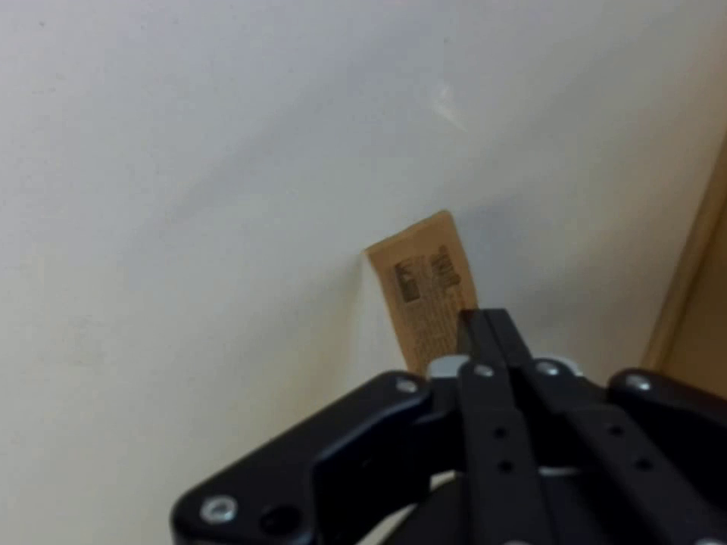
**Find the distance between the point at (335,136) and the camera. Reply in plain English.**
It's 20.0cm away.

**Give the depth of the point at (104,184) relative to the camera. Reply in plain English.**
Maybe 19.3cm.

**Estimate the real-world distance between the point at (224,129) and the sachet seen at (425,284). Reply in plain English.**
Roughly 8.7cm in a straight line.

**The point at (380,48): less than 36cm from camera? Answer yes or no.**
Yes.

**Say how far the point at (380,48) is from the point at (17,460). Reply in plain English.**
Approximately 20.5cm.

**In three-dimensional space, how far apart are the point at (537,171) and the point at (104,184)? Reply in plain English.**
My estimate is 15.8cm.

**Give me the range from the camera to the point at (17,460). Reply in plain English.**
Its depth is about 21.8cm.

